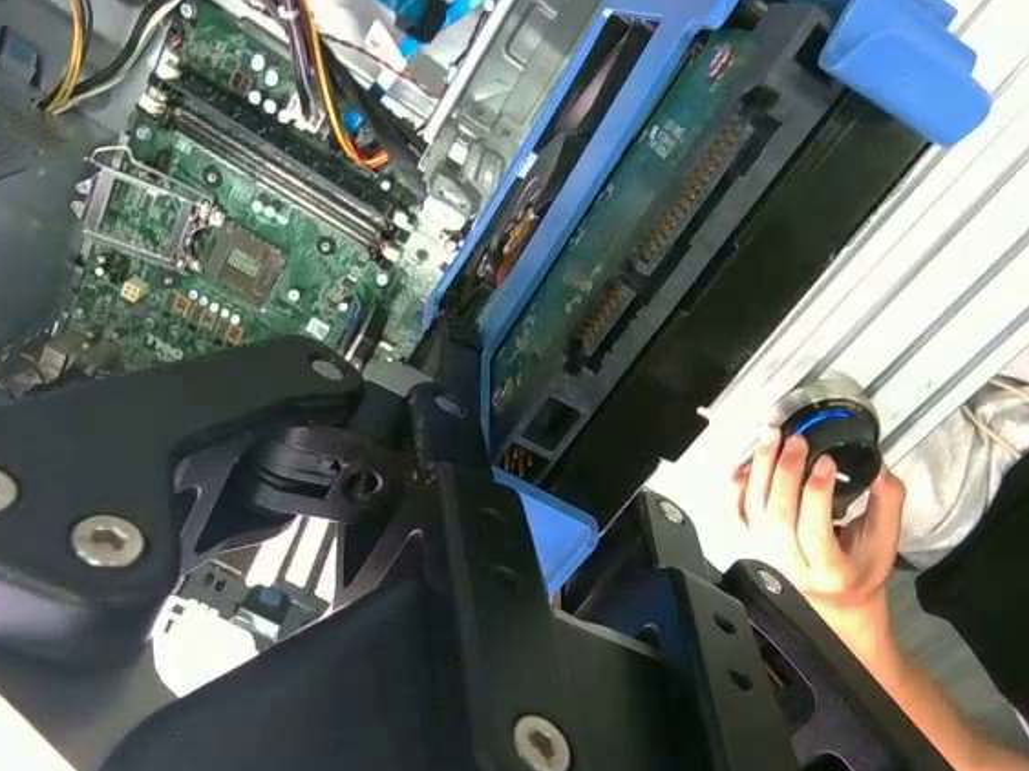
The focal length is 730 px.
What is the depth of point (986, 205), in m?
0.414
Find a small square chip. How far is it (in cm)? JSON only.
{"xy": [245, 265], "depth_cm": 44.3}
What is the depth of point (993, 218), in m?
0.417
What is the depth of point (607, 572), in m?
0.123
